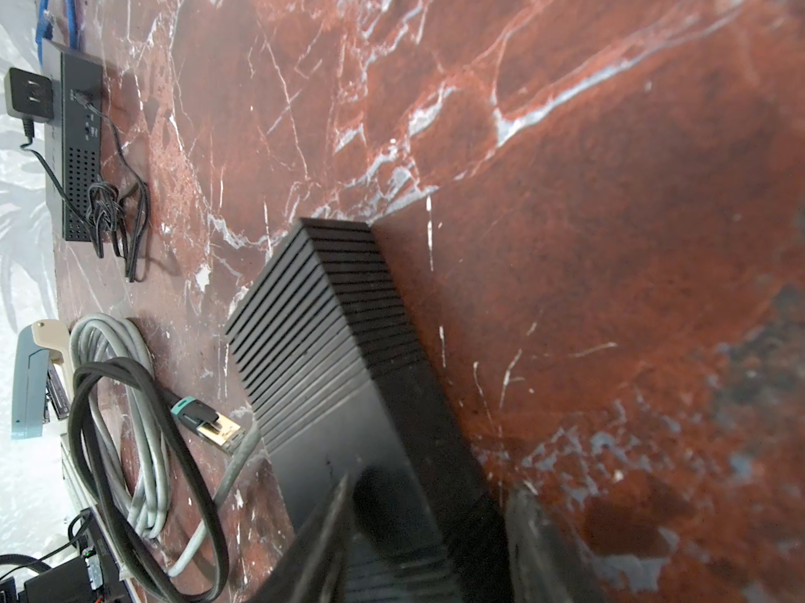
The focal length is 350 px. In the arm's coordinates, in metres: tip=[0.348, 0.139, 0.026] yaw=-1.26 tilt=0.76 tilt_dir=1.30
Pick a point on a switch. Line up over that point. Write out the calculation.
Switch: pixel (337, 373)
Where the gripper would land: (419, 498)
Gap right in the image ≈ -0.023 m
Gap up in the image ≈ 0.030 m
Image right, in the arm's axes = (cos(yaw), sin(yaw)) = (cos(-1.26), sin(-1.26)) = (0.306, -0.952)
Image up, in the arm's axes = (-sin(yaw), cos(yaw)) = (0.952, 0.306)
Move = gap right * image right + gap up * image up = -0.023 * (0.306, -0.952) + 0.030 * (0.952, 0.306) = (0.022, 0.031) m
New position = tip + move = (0.348, 0.139) + (0.022, 0.031) = (0.370, 0.170) m
Length of the move = sqrt(0.022^2 + 0.031^2) = 0.038 m
Lined up already (within 0.02 m)? 0.038 >= 0.02, so no
